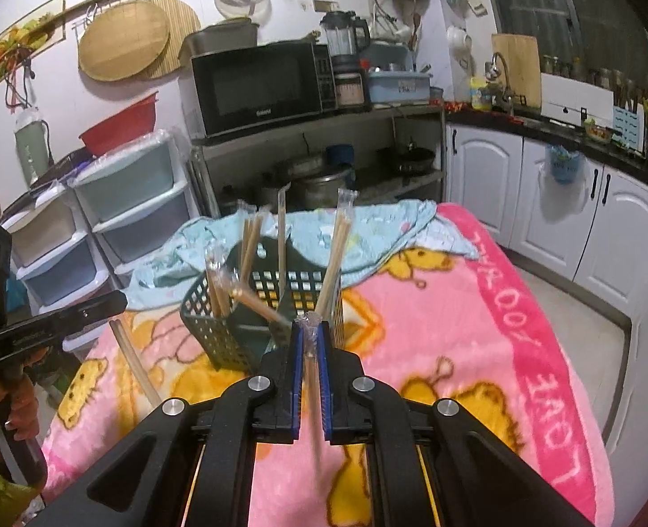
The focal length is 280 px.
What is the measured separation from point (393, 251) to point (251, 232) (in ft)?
0.997

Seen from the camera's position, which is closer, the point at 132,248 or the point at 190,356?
the point at 190,356

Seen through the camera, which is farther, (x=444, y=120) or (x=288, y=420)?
(x=444, y=120)

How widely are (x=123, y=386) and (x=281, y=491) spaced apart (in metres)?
0.293

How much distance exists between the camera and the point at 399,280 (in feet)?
1.464

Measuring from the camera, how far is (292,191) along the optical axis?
1030 mm

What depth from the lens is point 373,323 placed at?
37.7cm

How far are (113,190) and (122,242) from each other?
0.579 ft

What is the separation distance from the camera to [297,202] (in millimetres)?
1059

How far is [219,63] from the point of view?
1.901ft

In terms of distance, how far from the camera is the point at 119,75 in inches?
23.92

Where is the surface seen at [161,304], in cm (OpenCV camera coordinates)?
(-31.5, 8.1, 46.3)

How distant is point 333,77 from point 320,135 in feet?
1.477

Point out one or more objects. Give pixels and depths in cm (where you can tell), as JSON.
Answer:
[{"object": "dark green mesh utensil basket", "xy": [223, 330]}, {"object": "pink cartoon blanket", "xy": [469, 326], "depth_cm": 34.0}, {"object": "microwave", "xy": [263, 85], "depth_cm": 67.9}, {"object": "crumpled light blue cloth", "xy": [357, 228]}]

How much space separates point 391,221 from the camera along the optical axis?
0.572 metres

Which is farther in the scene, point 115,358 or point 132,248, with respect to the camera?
point 132,248

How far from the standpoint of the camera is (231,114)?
675 millimetres

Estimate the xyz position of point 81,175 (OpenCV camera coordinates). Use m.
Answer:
(-0.662, -0.242, 0.502)
